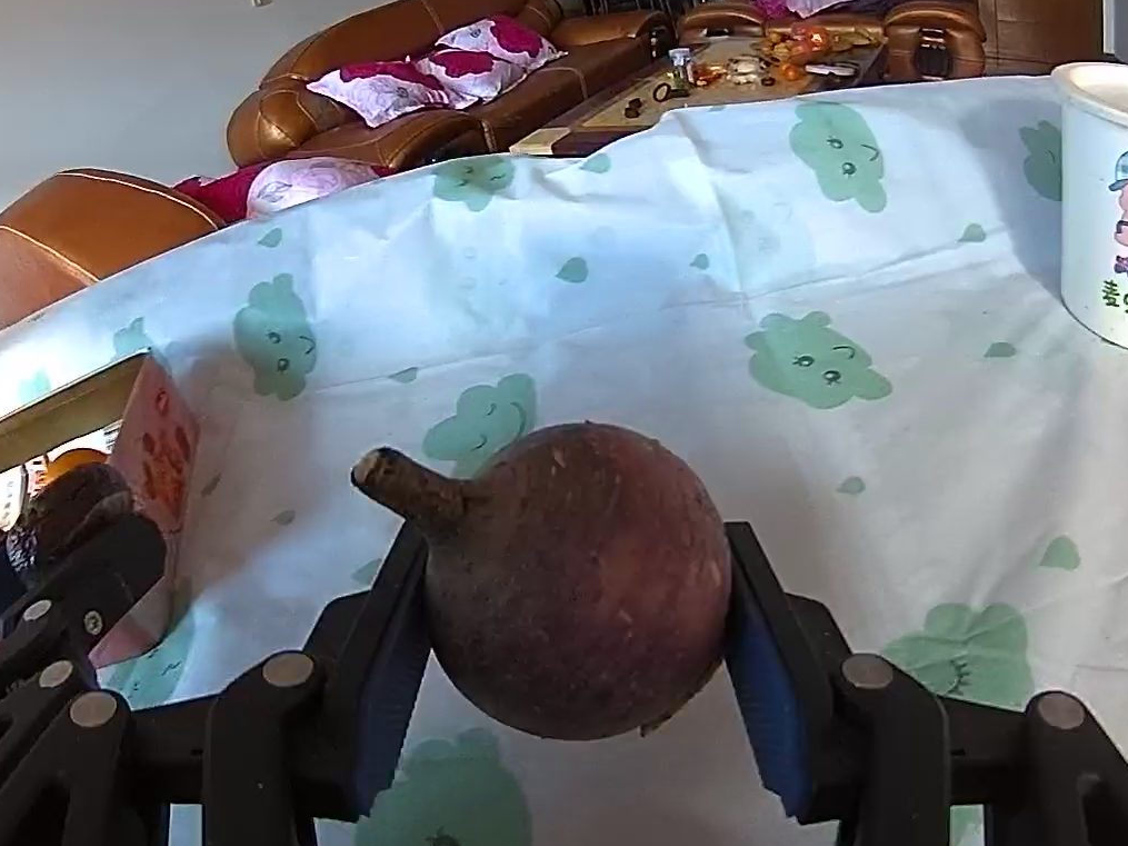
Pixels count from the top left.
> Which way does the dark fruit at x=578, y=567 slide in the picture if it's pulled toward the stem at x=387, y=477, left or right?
Left.
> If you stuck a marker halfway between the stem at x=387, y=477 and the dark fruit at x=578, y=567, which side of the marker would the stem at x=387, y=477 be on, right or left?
Left.
